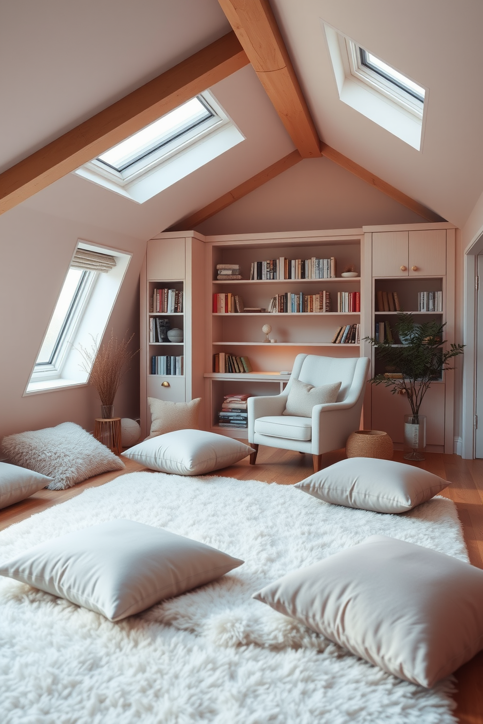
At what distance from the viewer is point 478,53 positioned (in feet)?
7.07

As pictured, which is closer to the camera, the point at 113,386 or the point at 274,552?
the point at 274,552

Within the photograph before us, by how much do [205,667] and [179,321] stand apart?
453 cm

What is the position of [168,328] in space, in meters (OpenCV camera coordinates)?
(-0.75, -0.34, 5.80)

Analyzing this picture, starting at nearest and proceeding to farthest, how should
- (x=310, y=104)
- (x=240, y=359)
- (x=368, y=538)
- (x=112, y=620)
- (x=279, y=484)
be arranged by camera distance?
(x=112, y=620), (x=368, y=538), (x=279, y=484), (x=310, y=104), (x=240, y=359)

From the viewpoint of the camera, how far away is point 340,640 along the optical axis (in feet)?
5.62

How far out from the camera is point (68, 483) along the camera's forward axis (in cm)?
388

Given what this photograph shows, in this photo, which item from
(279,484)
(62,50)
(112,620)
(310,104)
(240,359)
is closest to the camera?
(112,620)

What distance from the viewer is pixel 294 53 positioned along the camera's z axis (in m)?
3.63

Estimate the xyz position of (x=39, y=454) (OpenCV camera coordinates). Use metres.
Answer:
(-1.44, 0.66, 3.99)

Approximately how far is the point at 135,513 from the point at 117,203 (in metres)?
2.61

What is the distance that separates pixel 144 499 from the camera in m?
3.40

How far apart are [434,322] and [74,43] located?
349 centimetres

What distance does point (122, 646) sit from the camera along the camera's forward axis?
1.77m

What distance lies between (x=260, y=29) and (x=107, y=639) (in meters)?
3.20

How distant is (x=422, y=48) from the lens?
96.3 inches

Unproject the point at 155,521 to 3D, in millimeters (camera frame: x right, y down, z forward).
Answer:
(-460, 849, 2996)

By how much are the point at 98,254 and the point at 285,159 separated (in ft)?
7.01

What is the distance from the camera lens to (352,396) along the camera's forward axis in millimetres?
4484

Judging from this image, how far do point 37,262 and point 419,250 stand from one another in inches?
128

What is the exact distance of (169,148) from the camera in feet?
15.5

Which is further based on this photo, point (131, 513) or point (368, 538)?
point (131, 513)
